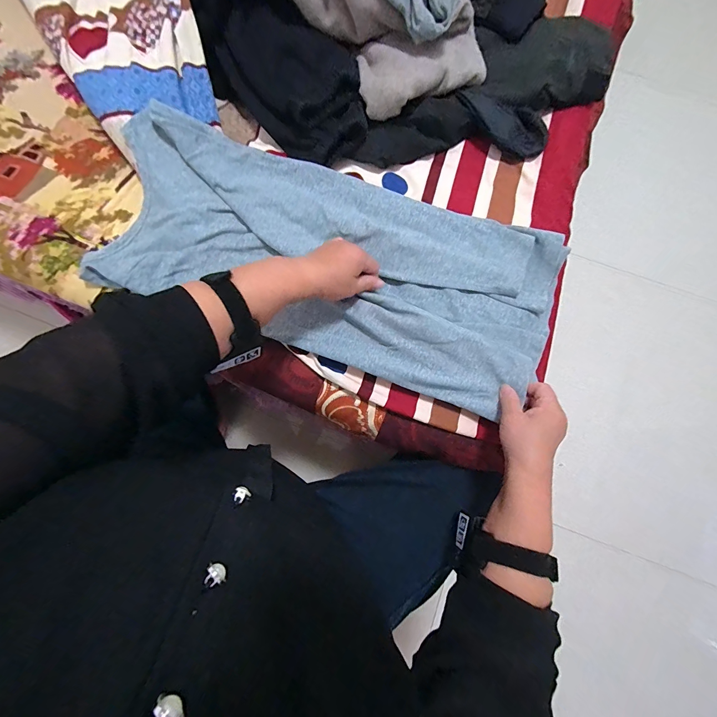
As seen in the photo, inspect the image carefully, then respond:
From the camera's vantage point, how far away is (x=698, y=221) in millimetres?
1189

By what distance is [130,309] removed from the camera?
287 mm

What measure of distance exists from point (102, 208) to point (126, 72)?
208mm

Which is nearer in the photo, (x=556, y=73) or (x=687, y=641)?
(x=556, y=73)

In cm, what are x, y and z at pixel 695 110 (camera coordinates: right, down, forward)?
(125.1, -92.0, 126.8)

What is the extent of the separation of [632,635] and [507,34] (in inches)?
58.64

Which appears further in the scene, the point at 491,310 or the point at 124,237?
the point at 124,237

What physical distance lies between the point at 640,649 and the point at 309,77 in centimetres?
154.6

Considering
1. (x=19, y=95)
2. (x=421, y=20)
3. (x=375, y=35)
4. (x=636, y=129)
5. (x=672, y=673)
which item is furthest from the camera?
(x=636, y=129)

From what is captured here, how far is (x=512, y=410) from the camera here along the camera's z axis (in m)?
0.38

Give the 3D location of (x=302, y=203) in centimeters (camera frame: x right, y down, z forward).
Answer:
(-8.0, -22.1, 48.8)

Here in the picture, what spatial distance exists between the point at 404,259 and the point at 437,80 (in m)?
0.26

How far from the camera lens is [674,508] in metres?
0.98

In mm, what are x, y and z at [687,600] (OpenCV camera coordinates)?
(863, 634, 896)

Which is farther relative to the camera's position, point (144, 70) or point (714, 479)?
point (714, 479)

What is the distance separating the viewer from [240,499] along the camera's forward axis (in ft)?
0.77

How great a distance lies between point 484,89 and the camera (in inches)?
19.97

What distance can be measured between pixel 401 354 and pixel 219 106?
0.50 meters

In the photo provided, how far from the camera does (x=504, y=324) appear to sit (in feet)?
1.49

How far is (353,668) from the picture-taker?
38.0 centimetres

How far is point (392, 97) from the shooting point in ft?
1.48

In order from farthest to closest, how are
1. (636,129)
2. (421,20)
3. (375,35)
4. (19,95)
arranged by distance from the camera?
(636,129) > (19,95) > (375,35) > (421,20)

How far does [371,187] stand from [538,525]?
1.512 feet
